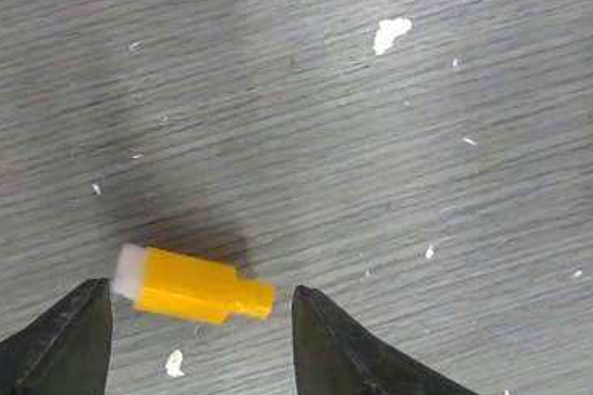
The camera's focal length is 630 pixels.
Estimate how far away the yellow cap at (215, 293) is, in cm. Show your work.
True span: about 4.0 cm
Opposite edges: (118, 272), (271, 305)
Apparent span = sqrt((271 - 118)^2 + (305 - 272)^2) = 157 px
Distance = focal length * true span / apparent span = 630 * 4.0 / 157 = 16.1 cm
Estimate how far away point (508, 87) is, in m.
0.165
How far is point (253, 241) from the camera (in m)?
0.172
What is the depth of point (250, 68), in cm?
15.5
